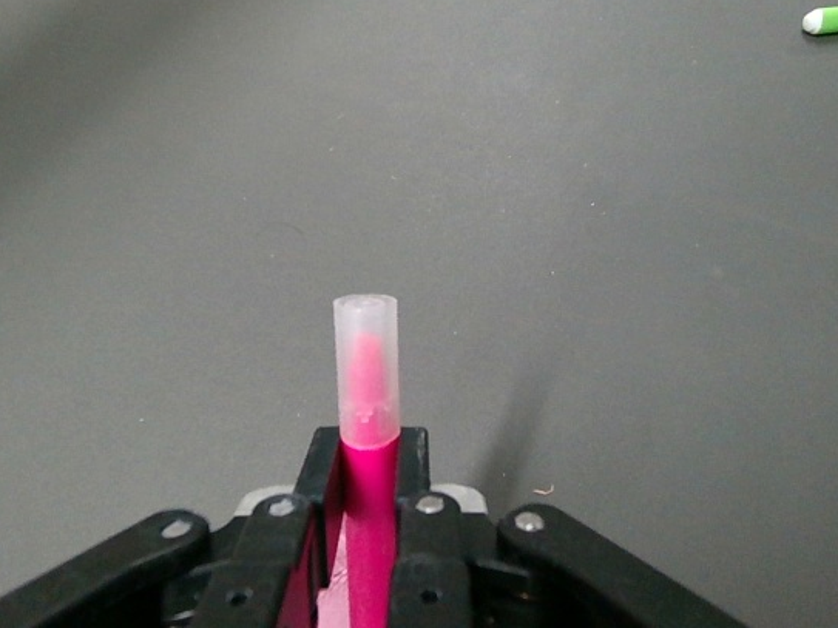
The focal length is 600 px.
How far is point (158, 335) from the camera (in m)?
0.306
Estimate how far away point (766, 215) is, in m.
0.321
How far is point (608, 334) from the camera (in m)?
0.291
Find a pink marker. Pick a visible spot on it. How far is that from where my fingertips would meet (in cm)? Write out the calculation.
Where the fingertips would meet: pixel (373, 490), depth ≈ 16.4 cm
Pink marker: pixel (366, 334), depth ≈ 14.0 cm
Forward = object depth − fingertip depth = 14.0 − 16.4 = -2.4 cm
Right of the fingertips ≈ 0.0 cm
Down from the fingertips ≈ -4.6 cm
Distance = √(forward² + right² + down²) = √((-2.4)² + 0.0² + (-4.6)²) = 5.2 cm
